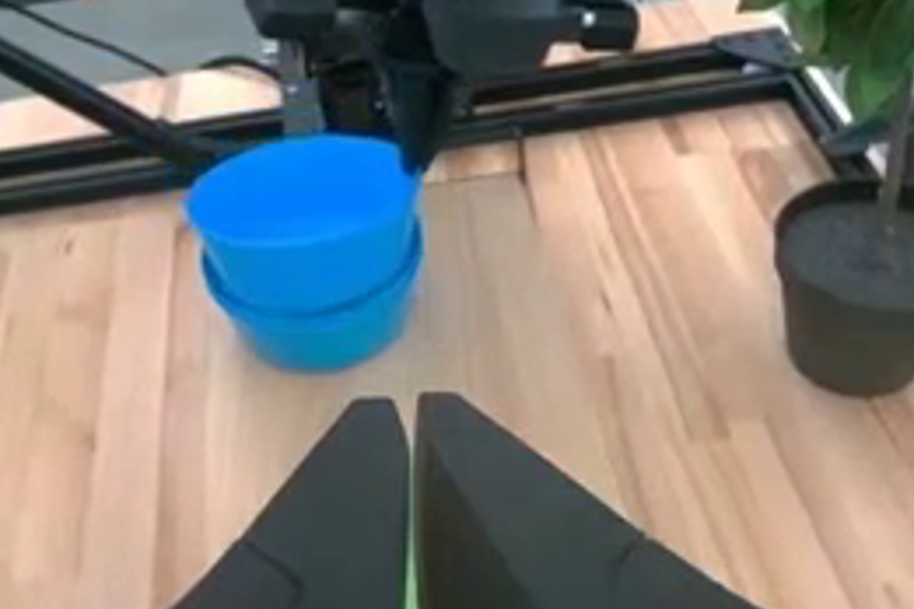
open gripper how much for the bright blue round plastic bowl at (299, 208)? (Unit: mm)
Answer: roughly 119mm
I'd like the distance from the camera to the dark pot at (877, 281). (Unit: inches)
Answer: roughly 27in
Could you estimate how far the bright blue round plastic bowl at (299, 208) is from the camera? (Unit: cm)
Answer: roughly 64cm
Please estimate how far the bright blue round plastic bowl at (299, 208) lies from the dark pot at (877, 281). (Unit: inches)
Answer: roughly 14in
